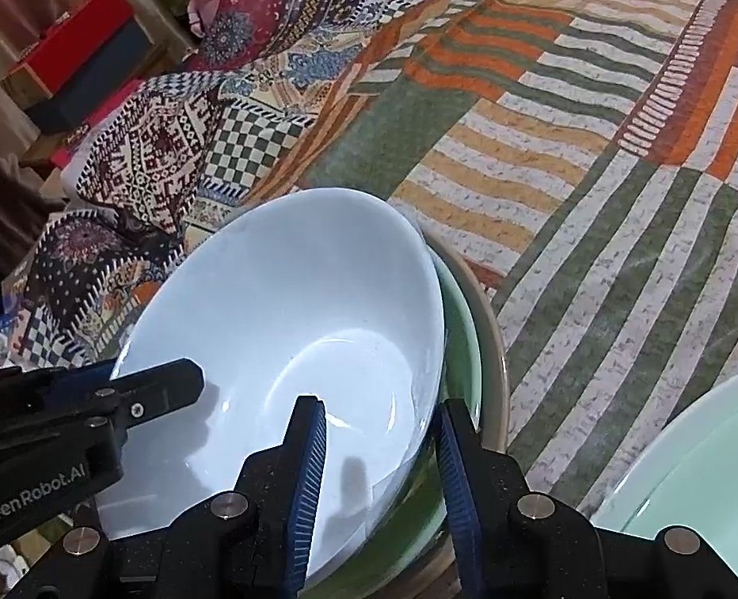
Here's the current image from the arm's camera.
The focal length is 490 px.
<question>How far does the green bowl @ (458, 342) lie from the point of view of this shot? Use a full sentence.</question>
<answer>The green bowl @ (458, 342) appears at a camera distance of 14.0 centimeters.</answer>
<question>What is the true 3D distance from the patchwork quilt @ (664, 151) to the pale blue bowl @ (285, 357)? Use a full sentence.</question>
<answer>The distance separating the patchwork quilt @ (664, 151) and the pale blue bowl @ (285, 357) is roughly 20.7 centimeters.</answer>
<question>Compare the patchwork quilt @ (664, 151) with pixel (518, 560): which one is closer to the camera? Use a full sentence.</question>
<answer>Out of the patchwork quilt @ (664, 151) and pixel (518, 560), closest to the camera is pixel (518, 560).</answer>
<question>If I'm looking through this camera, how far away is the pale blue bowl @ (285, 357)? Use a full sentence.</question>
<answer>The image puts the pale blue bowl @ (285, 357) at a depth of 18.5 centimeters.</answer>
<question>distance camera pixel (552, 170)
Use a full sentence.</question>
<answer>Along the camera's viewing axis, pixel (552, 170) is 22.4 centimeters out.</answer>
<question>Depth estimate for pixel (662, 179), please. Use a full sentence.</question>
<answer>Pixel (662, 179) is at a depth of 19.7 centimeters.</answer>
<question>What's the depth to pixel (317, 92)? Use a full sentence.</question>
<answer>The z-distance from the camera to pixel (317, 92) is 54.6 centimeters.</answer>
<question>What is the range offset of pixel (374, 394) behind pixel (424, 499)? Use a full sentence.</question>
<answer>The offset in depth of pixel (374, 394) relative to pixel (424, 499) is 3.1 centimeters.</answer>
